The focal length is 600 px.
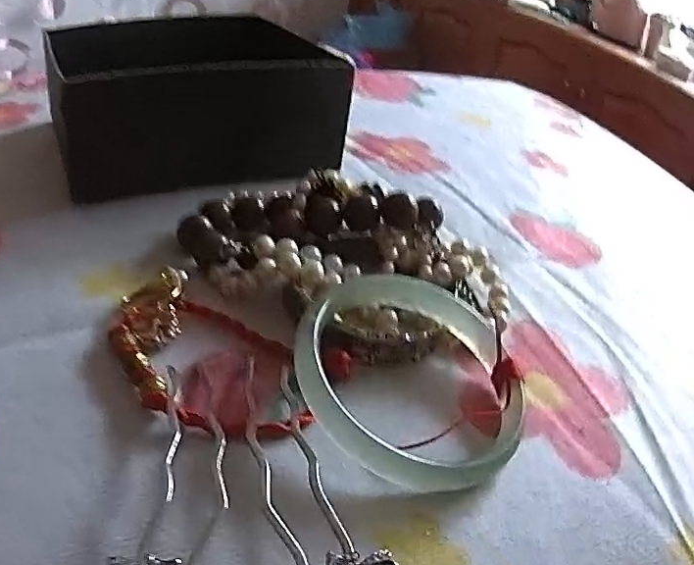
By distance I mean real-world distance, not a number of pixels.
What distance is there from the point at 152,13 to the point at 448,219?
2011mm

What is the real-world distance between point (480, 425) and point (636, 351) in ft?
0.309

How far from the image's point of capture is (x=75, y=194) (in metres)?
0.235

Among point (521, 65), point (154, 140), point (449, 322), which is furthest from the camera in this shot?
point (521, 65)

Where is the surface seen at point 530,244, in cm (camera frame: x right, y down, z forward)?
(8.6, -2.0, 27.5)

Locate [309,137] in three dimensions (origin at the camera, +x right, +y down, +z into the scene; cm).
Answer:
(-1.6, -6.9, 28.1)

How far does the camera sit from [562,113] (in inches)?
19.72

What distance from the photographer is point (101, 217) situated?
23.4cm

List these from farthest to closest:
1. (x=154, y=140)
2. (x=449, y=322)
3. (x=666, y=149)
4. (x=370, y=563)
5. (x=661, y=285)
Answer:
(x=666, y=149) → (x=661, y=285) → (x=154, y=140) → (x=449, y=322) → (x=370, y=563)

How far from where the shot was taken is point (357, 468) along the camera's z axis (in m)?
0.152

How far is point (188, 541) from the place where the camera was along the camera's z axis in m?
0.124

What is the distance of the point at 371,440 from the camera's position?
14.6cm

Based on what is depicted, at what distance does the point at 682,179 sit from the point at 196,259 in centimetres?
138.3

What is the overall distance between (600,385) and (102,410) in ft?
0.542

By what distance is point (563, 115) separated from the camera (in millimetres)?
497

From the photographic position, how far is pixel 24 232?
8.64 inches

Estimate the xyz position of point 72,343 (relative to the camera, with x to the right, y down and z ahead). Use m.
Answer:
(-0.084, 0.017, 0.171)

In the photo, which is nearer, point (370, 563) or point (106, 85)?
point (370, 563)

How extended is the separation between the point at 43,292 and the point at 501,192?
23.2 centimetres

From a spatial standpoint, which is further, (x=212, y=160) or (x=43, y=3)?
(x=43, y=3)

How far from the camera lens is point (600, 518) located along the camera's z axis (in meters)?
0.152

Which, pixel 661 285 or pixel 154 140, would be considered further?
pixel 661 285

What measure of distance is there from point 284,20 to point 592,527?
2.268 m
